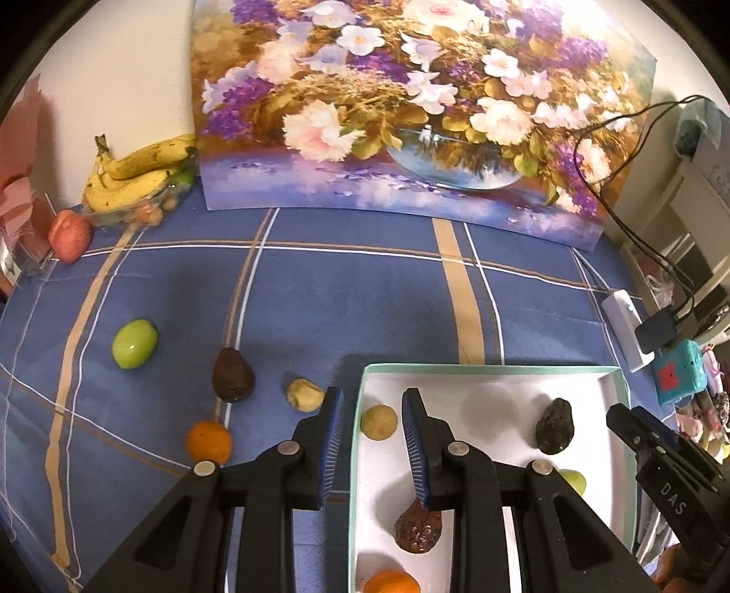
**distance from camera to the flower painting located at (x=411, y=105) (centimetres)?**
22.4 centimetres

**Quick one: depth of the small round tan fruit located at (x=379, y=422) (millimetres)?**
185 millimetres

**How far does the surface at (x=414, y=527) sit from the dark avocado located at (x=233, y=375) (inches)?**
6.4 inches

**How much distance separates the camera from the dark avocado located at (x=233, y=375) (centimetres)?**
18.4 centimetres

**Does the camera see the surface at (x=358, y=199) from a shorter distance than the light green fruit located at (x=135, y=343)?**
No

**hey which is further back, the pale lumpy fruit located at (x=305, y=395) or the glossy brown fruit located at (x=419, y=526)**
The pale lumpy fruit

